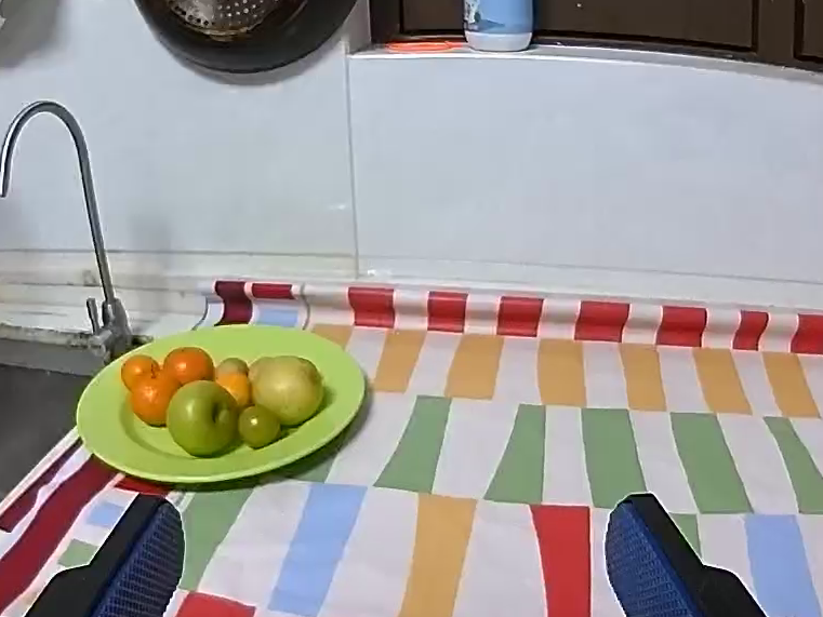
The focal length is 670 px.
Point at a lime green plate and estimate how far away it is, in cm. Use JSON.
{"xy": [142, 450], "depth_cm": 42.8}
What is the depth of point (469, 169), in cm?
56.1
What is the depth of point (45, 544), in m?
0.358
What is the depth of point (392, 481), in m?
0.418
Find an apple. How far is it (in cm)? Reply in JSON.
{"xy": [201, 420], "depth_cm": 41.6}
